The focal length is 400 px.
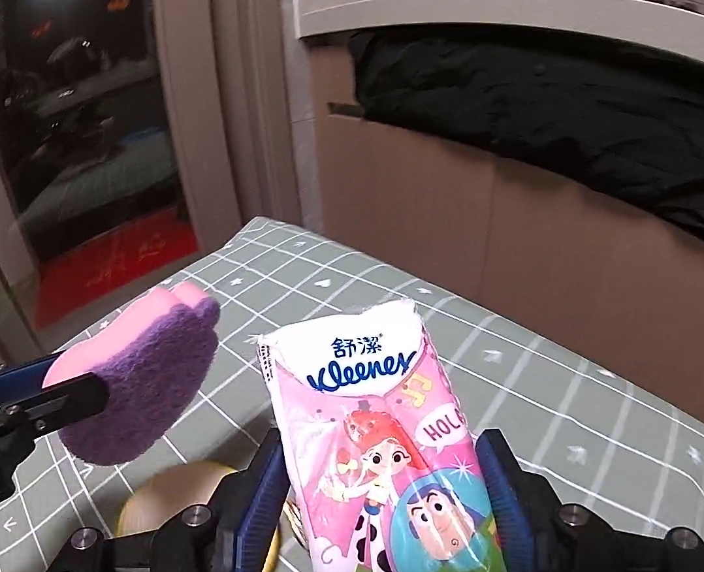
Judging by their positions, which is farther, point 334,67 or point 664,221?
point 334,67

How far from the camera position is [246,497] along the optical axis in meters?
0.080

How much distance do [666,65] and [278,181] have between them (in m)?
0.788

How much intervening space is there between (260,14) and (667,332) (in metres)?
0.893

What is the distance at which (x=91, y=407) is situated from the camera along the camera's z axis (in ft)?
0.465

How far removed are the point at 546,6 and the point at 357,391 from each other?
469 mm

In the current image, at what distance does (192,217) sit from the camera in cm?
84.2

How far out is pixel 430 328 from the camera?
346 mm

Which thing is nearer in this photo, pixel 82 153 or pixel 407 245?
pixel 407 245

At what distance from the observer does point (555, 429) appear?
24.6 cm

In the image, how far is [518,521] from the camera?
0.230 ft

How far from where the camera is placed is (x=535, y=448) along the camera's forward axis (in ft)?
0.779

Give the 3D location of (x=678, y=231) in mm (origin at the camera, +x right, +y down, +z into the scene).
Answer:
(351, -72, 329)

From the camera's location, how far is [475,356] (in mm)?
313

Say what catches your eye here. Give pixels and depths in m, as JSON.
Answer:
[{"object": "soft pink plastic tissue pack", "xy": [396, 478], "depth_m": 0.089}]

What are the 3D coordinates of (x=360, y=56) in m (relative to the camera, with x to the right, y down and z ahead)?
(0.008, -0.411, 0.633)

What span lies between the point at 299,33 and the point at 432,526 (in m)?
0.905

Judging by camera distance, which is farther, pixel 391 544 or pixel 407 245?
pixel 407 245
